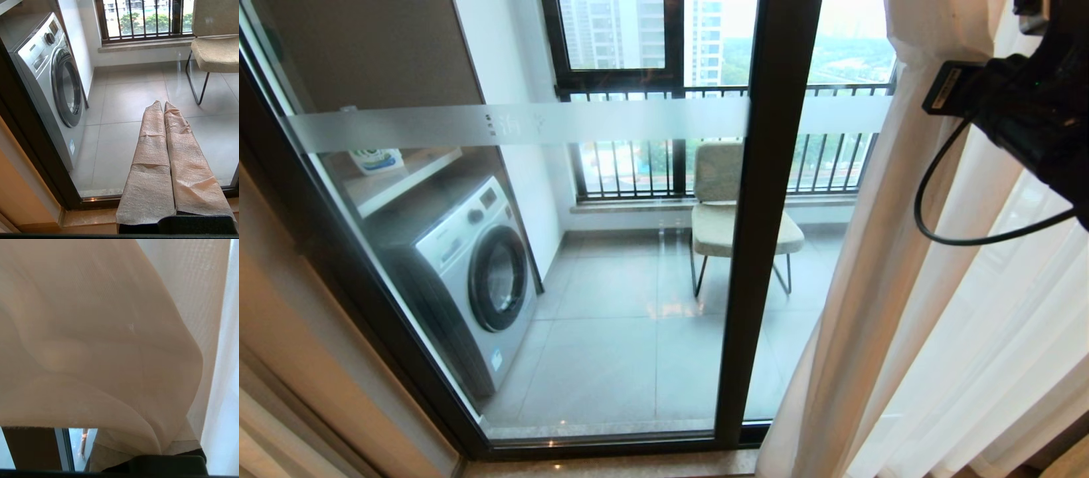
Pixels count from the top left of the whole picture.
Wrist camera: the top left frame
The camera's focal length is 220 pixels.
distance from camera to point (229,28)? (Unit: mm) Answer: 1352 millimeters
Measure how far point (88,181) and point (3,198) are from each other. (Unit: mm) Answer: 456 millimeters
Distance of point (56,190) from the lens? (Unit: mm) Answer: 1068 millimeters
Depth to point (3,198), please. (Unit: mm) Answer: 965 millimeters
Is point (222,65) less than 2000 millimeters away from where the picture was taken? Return a boolean. Answer: True
How far is point (88,181) from where the picture was taken? (Unit: mm) Answer: 1301 millimeters
Point (45,194) is how far from the camera? (Unit: mm) Answer: 1044 millimeters
What's the depth to point (43,175)? (Unit: mm) Answer: 983 millimeters
